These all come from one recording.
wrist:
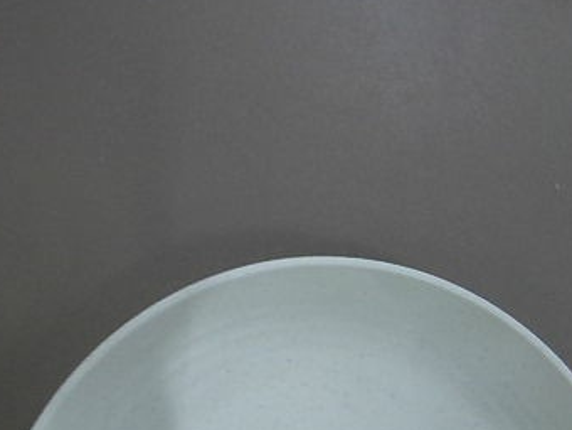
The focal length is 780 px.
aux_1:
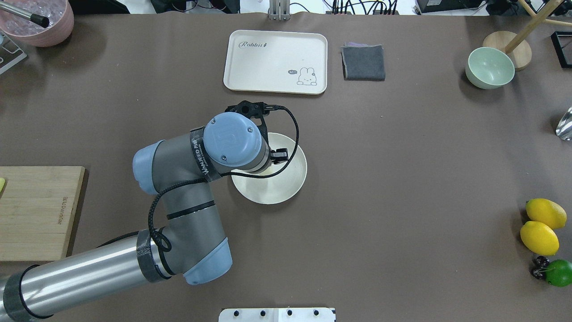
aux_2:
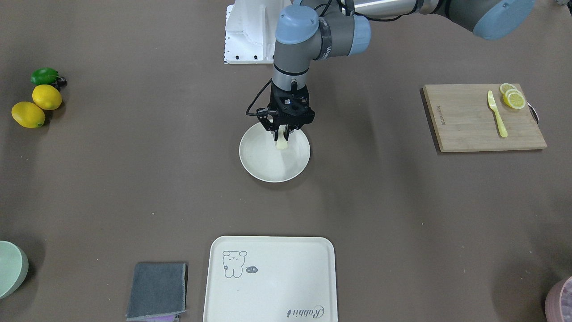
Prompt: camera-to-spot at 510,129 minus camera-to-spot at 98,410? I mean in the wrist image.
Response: 3.0 inches.

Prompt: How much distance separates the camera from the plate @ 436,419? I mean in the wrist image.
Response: 10.0 inches.

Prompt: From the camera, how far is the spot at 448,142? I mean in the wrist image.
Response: 11.5 inches.

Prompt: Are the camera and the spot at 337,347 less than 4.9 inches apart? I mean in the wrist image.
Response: No.

